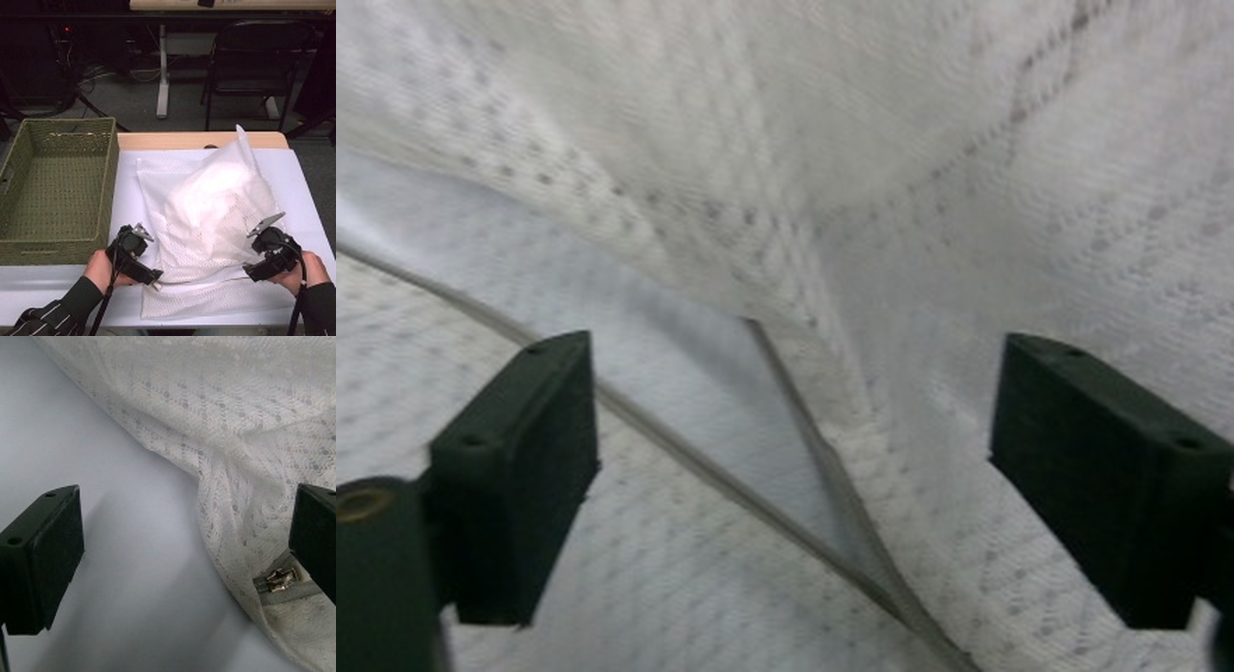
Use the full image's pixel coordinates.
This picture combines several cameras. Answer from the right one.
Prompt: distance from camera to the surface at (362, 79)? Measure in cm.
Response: 13.9 cm

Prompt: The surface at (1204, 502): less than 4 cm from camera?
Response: no

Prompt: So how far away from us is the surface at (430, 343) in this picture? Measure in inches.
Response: 5.6 in

